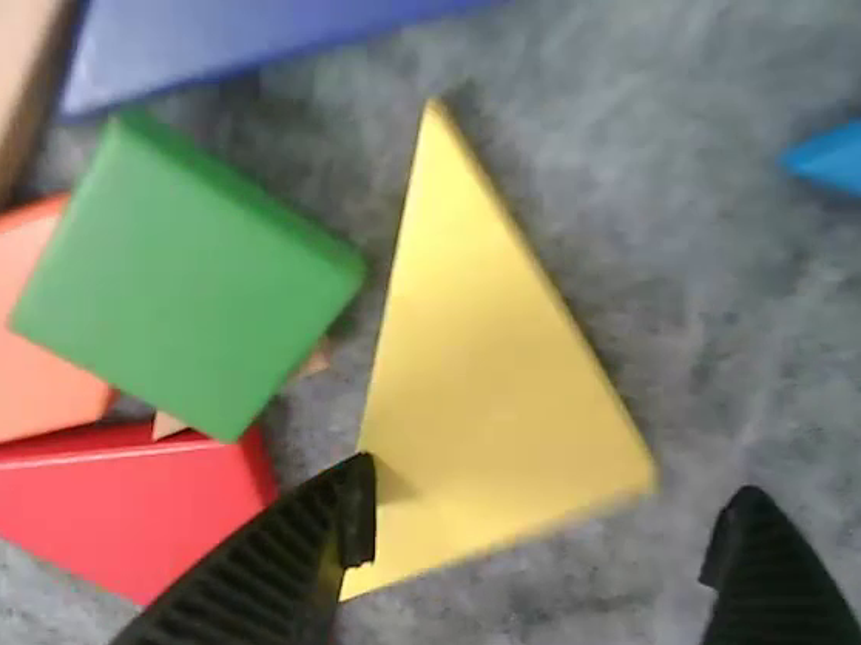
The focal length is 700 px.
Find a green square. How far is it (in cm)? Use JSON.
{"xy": [181, 284], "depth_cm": 9.9}
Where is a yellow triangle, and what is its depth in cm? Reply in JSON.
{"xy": [500, 435], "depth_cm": 12.1}
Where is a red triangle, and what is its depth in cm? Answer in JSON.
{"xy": [113, 505], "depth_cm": 12.8}
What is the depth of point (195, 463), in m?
0.122
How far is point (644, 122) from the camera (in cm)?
10.0
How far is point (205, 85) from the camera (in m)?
0.102
